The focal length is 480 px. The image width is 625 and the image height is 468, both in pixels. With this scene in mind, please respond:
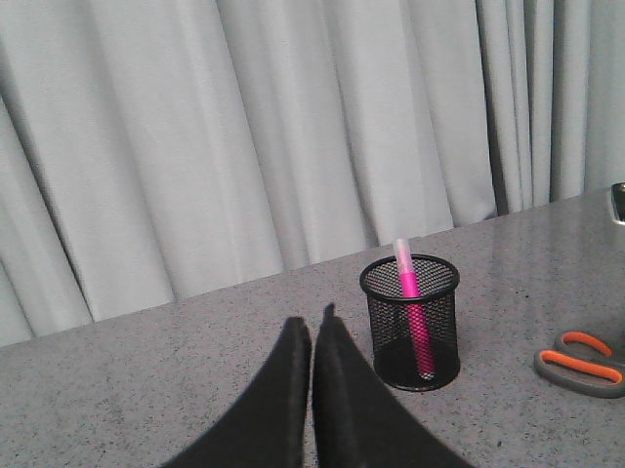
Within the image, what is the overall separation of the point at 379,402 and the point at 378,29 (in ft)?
2.09

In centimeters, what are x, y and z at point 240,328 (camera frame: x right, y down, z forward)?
(-8.6, 13.6, 57.5)

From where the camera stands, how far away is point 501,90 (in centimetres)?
74.7

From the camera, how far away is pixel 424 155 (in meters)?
0.71

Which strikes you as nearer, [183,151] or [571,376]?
[571,376]

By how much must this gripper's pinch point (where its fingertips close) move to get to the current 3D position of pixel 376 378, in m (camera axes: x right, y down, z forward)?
(0.012, -0.004, -0.031)

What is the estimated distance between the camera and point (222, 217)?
2.162ft

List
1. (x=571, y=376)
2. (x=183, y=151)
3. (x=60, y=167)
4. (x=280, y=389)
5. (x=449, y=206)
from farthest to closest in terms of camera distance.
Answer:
(x=449, y=206)
(x=183, y=151)
(x=60, y=167)
(x=571, y=376)
(x=280, y=389)

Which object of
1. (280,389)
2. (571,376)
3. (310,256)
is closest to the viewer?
(280,389)

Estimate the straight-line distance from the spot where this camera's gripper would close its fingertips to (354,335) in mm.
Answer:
426

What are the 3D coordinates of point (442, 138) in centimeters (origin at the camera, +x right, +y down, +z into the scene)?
(20.6, -12.0, 76.6)

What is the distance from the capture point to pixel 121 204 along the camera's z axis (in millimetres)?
608

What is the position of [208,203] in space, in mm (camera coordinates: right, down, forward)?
(-143, -15, 659)

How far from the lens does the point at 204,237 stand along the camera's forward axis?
67.7 cm

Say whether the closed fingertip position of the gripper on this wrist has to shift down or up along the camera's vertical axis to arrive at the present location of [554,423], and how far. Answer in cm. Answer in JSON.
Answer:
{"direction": "down", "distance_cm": 13.0}

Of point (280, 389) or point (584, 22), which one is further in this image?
point (584, 22)

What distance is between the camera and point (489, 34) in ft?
2.37

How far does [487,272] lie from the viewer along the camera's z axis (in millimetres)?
619

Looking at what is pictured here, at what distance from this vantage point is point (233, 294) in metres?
0.66

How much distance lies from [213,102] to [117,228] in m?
0.20

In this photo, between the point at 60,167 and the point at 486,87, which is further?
the point at 486,87

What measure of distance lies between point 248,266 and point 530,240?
1.321 ft

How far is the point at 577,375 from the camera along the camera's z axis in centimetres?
42.5

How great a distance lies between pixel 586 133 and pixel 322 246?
19.31 inches

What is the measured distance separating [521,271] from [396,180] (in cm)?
21.4

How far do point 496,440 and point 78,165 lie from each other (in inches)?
20.52

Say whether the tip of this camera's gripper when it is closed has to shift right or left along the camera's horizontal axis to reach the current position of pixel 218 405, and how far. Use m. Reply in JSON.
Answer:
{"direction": "left", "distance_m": 0.088}
